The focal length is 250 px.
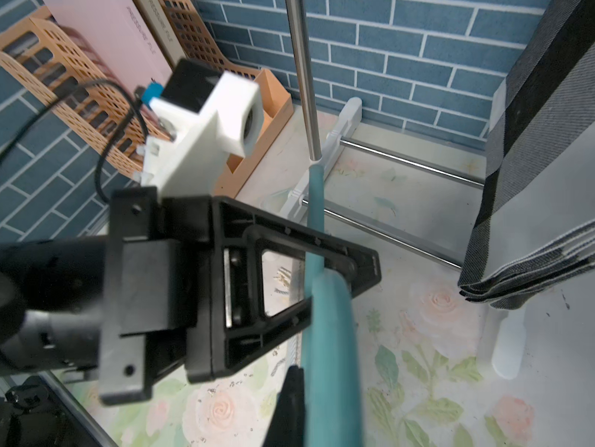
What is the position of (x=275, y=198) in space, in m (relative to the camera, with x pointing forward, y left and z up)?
(0.527, 0.044, 0.047)

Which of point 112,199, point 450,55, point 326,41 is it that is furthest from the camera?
point 326,41

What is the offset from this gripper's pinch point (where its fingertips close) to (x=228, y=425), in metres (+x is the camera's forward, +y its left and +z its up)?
(0.256, 0.101, -0.214)

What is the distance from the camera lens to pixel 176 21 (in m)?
0.594

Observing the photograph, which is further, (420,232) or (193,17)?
(193,17)

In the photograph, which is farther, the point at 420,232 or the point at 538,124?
the point at 420,232

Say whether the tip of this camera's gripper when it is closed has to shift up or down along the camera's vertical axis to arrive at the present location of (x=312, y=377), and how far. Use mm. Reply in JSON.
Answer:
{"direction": "up", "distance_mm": 22}

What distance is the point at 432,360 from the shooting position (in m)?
0.353

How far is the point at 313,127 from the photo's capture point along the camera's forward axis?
16.61 inches

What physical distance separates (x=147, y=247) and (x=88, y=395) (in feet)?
1.559

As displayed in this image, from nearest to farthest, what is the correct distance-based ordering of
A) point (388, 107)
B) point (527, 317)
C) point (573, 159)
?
point (573, 159) < point (527, 317) < point (388, 107)

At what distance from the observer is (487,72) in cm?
42.6

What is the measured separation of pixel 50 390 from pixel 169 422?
202 millimetres

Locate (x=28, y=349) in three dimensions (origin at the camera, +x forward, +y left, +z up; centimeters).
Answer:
(11.2, 11.8, -5.1)

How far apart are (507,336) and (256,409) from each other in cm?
35.5

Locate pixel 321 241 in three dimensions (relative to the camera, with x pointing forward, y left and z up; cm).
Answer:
(13.5, -1.3, -1.0)

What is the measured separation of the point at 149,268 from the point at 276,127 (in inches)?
21.33

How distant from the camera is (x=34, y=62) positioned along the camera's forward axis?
0.457 meters

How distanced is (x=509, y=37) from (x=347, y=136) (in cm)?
28.5

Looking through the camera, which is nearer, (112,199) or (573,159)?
(112,199)

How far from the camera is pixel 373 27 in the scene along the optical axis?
0.464 m

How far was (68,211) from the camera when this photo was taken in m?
0.580

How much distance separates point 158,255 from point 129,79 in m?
0.508

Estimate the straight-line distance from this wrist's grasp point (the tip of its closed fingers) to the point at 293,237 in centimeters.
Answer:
6.1

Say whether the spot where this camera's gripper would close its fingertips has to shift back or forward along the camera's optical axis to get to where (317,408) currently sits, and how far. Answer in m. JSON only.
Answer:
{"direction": "back", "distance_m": 0.045}

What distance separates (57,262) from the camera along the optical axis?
0.112 m

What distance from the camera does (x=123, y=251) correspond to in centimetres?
10.2
